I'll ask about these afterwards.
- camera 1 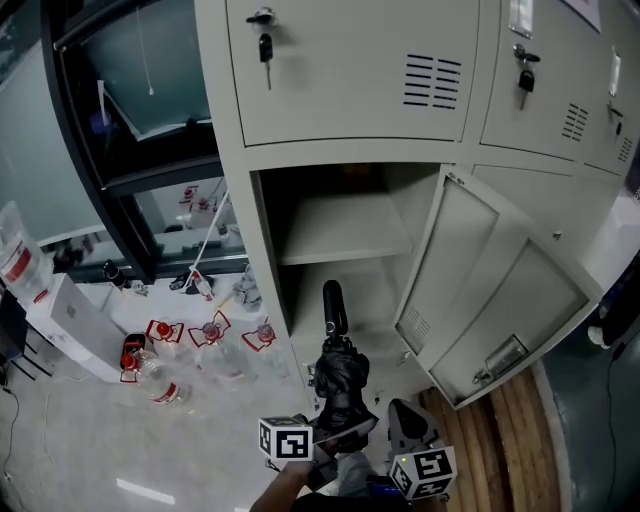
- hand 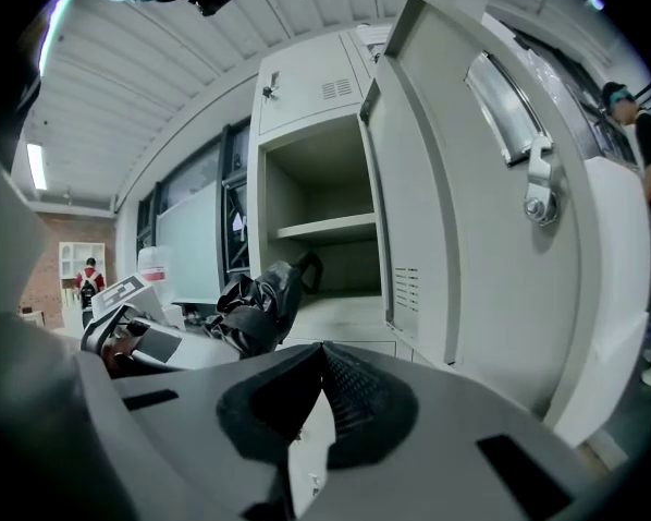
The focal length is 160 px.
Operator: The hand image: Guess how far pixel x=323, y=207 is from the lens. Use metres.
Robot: approx. 0.660 meters
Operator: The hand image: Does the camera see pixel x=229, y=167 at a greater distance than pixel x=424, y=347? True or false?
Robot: true
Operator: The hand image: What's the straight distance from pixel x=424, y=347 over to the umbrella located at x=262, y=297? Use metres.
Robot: approx. 0.192 meters
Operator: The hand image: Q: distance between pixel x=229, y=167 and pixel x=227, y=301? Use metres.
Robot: approx. 1.693 meters
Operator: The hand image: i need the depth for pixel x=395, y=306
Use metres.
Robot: approx. 0.257 meters
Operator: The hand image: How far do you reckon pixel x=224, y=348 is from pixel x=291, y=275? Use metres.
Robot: approx. 0.108 meters
